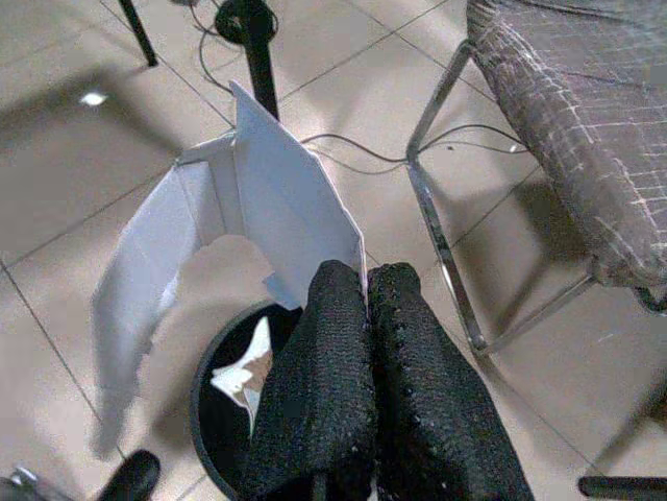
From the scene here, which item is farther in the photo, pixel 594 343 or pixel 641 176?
pixel 594 343

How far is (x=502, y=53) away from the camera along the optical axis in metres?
0.525

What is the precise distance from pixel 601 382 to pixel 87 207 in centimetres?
103.3

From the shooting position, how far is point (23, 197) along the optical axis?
87.5cm

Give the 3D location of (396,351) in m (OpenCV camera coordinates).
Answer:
(0.010, 0.016, 0.064)

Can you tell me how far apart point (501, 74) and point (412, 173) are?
403 mm

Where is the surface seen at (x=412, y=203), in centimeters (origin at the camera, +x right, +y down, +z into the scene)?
(17.1, -8.9, 89.4)

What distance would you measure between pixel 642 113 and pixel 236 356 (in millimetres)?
549

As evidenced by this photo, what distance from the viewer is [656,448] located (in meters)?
0.688

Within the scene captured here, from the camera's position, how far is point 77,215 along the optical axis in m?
0.861

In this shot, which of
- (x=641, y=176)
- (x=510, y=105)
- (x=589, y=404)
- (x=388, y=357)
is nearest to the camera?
(x=388, y=357)

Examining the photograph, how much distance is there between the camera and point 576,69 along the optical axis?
0.489 meters

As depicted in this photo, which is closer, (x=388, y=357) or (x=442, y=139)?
(x=388, y=357)

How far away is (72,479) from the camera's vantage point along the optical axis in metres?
0.638

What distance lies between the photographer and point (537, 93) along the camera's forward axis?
0.483 meters

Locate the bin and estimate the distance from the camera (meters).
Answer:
(224, 412), 0.532 meters

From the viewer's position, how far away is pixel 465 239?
85.5cm

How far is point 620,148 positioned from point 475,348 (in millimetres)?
421
